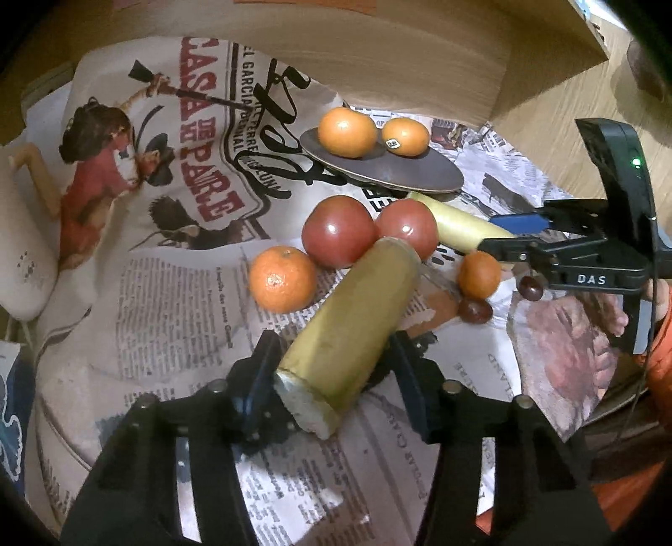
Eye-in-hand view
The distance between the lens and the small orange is 12.5 cm.
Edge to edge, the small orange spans 3.5 cm.
